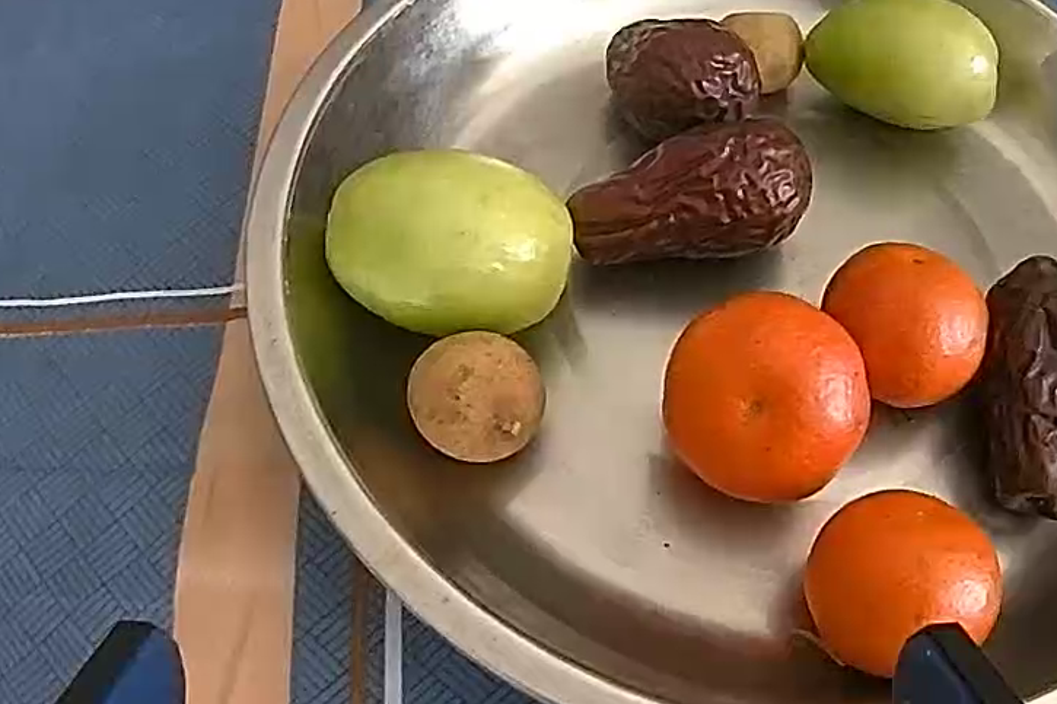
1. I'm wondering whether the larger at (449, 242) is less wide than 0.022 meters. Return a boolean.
False
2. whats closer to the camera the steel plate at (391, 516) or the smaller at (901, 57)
The steel plate.
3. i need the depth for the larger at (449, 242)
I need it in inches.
About 6.6 inches.
